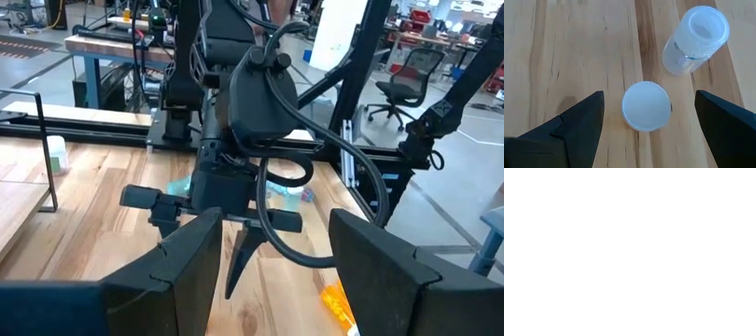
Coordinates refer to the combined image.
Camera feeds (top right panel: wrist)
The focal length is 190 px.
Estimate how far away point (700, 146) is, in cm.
15.3
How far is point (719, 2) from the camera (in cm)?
20.5
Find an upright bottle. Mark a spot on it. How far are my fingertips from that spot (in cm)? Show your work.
Where the fingertips would meet: pixel (653, 98), depth ≈ 10.9 cm
Upright bottle: pixel (646, 105), depth ≈ 10.0 cm
Forward = object depth - fingertip depth = 10.0 - 10.9 = -0.9 cm
Right of the fingertips ≈ -0.4 cm
Down from the fingertips ≈ 0.3 cm
Distance = sqrt(forward^2 + right^2 + down^2) = sqrt((-0.9)^2 + (-0.4)^2 + 0.3^2) = 1.0 cm
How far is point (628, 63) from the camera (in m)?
0.17
